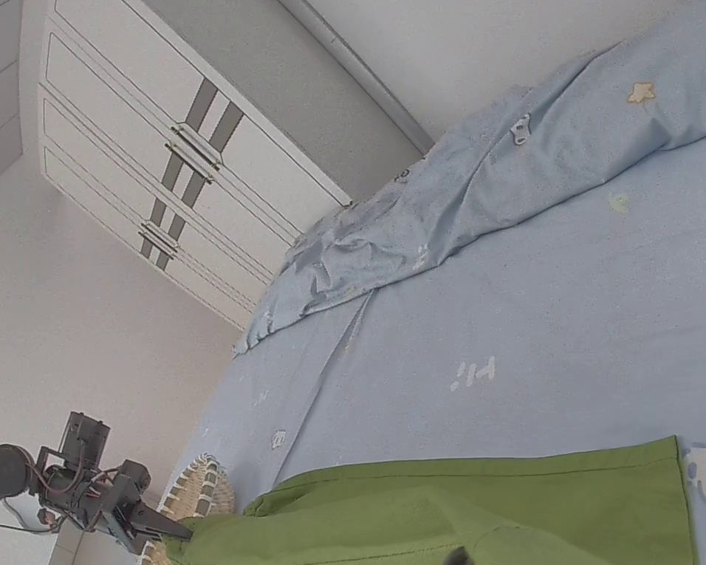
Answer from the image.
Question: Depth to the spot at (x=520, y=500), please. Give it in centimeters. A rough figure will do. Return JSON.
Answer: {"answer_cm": 21}

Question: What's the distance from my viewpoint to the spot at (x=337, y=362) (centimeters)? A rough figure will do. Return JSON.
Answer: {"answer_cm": 61}

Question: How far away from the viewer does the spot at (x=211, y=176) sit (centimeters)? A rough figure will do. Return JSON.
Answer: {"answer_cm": 159}

